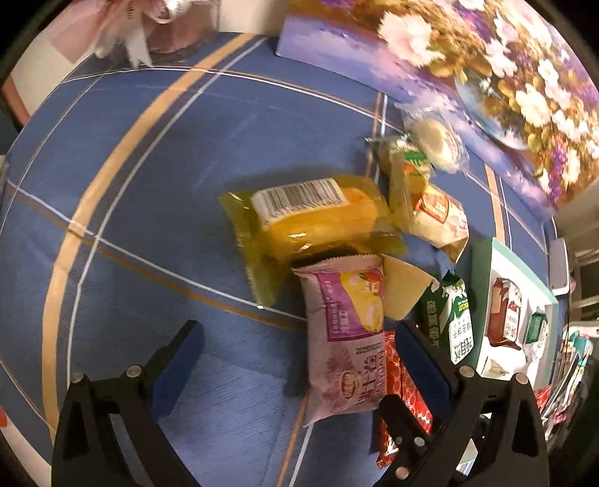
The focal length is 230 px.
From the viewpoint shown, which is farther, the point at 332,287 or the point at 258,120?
the point at 258,120

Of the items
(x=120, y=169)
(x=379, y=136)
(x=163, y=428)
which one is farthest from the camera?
(x=379, y=136)

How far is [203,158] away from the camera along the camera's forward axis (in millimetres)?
166

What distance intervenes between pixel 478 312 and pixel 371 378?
0.132 meters

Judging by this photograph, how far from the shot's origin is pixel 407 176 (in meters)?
0.143

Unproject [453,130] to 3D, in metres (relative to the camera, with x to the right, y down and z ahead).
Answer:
(0.164, -0.134, 0.174)

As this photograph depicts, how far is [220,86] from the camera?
0.191 m

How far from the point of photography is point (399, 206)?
145mm

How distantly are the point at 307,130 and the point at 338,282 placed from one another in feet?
0.490

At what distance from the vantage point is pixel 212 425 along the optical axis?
0.393 ft

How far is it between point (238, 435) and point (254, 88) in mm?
316

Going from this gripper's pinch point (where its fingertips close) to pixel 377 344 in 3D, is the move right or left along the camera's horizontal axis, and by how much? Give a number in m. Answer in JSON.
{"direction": "right", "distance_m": 0.045}

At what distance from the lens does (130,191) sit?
0.147m

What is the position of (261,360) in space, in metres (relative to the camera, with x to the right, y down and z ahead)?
(-0.024, 0.068, 0.139)

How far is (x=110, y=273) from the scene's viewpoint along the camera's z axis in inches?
5.11

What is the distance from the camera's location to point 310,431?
5.16 inches

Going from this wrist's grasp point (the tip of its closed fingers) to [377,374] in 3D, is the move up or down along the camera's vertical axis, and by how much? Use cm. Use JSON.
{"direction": "down", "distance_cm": 3.3}

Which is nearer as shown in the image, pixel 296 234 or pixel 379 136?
pixel 296 234

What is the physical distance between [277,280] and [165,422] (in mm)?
135

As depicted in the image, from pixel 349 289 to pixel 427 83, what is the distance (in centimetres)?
29.0

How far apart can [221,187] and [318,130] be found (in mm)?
108

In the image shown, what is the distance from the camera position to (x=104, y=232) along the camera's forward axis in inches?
5.31

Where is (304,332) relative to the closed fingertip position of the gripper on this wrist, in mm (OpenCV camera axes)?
(4, 16, 19)

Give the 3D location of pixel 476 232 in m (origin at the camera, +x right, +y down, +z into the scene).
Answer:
(0.207, -0.029, 0.208)

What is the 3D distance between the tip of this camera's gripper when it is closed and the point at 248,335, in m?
0.038

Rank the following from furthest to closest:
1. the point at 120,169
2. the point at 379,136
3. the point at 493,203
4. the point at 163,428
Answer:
the point at 493,203 → the point at 379,136 → the point at 120,169 → the point at 163,428

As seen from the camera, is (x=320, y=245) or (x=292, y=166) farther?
(x=292, y=166)
